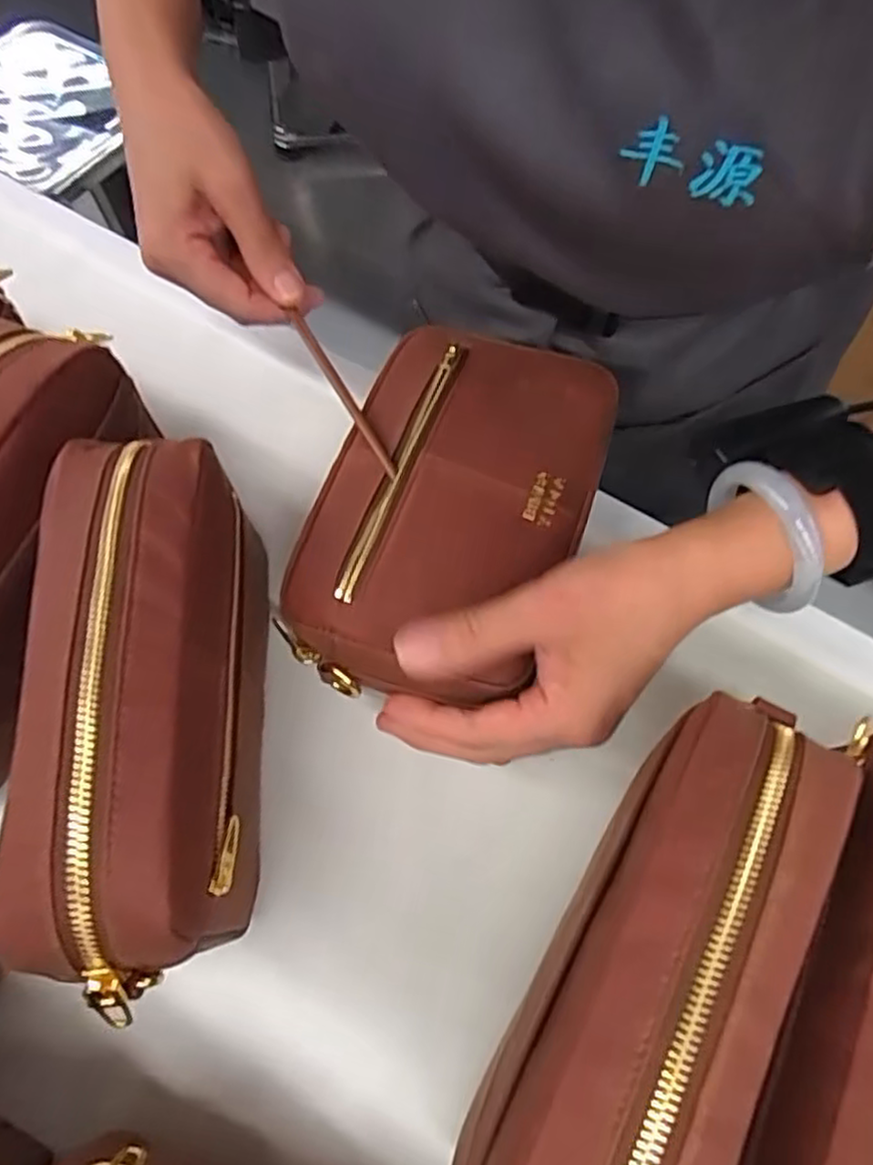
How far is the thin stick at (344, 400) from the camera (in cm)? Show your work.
Endpoints: (292, 311), (395, 478)
Physical size ≈ 9.7 cm
Size in the image = √((395 − 292)² + (478 − 311)²) = 196 px
Focal length ≈ 700 px
Depth = focal length × physical size / size in the image = 700 × 9.7 / 196 = 34.6 cm
